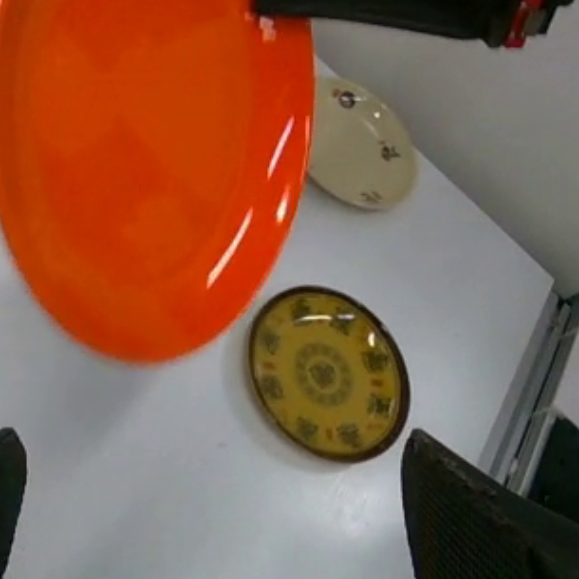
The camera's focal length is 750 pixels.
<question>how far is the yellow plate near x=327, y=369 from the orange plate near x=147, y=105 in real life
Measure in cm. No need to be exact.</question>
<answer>The straight-line distance between the orange plate near x=147, y=105 and the yellow plate near x=327, y=369 is 39 cm.</answer>
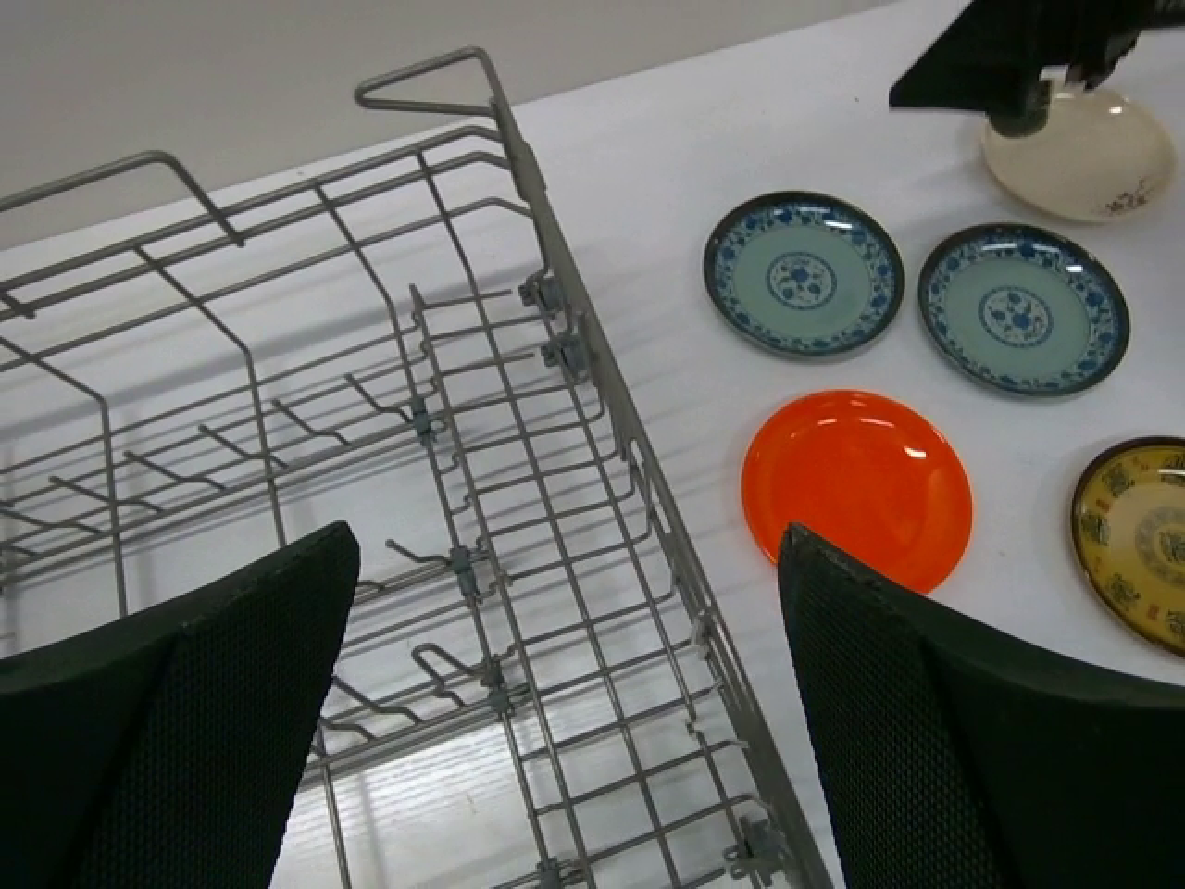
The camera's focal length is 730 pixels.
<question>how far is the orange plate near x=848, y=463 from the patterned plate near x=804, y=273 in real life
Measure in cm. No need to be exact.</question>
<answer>The straight-line distance between the patterned plate near x=804, y=273 and the orange plate near x=848, y=463 is 16 cm.</answer>
